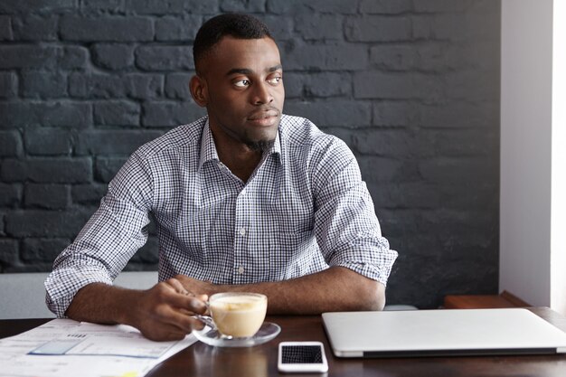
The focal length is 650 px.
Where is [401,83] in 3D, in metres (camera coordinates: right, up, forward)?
(0.40, 0.35, 2.18)

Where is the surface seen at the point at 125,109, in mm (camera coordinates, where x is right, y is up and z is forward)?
(-518, 258, 2146)

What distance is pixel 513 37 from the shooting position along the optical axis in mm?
2111

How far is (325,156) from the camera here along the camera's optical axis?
5.40ft

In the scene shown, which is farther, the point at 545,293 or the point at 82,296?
the point at 545,293

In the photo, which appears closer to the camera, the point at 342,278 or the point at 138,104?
the point at 342,278

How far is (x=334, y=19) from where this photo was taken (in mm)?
2158

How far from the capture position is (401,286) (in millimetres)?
2238

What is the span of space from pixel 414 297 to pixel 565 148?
2.33 feet

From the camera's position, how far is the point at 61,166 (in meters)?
2.15

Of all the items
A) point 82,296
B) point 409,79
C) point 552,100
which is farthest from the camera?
point 409,79

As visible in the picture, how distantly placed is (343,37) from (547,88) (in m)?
0.66

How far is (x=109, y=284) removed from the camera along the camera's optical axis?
1368 millimetres

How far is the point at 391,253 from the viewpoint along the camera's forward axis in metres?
1.47

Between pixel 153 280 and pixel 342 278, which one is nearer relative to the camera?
pixel 342 278

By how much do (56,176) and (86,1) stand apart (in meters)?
0.58

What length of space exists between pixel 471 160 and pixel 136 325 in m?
1.45

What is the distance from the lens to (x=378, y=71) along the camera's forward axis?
218 cm

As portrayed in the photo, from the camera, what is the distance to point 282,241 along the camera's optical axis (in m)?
1.66

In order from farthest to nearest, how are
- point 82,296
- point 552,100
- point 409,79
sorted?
point 409,79, point 552,100, point 82,296

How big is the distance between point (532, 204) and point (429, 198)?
0.34 meters

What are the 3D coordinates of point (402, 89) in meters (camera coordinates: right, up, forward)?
(0.40, 0.33, 2.18)

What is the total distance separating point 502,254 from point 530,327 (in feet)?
4.02
